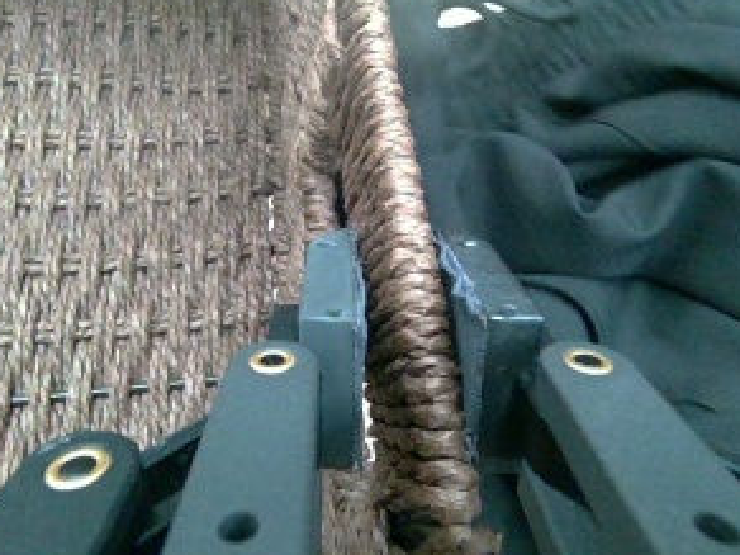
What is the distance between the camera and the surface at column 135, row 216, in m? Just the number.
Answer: 0.201
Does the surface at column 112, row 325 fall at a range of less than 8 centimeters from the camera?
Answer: nope
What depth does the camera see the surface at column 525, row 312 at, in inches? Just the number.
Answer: 3.1
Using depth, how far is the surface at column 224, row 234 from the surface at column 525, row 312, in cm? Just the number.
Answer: 14.9
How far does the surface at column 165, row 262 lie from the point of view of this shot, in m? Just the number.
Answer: 0.196
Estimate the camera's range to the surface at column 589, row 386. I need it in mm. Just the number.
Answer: 70
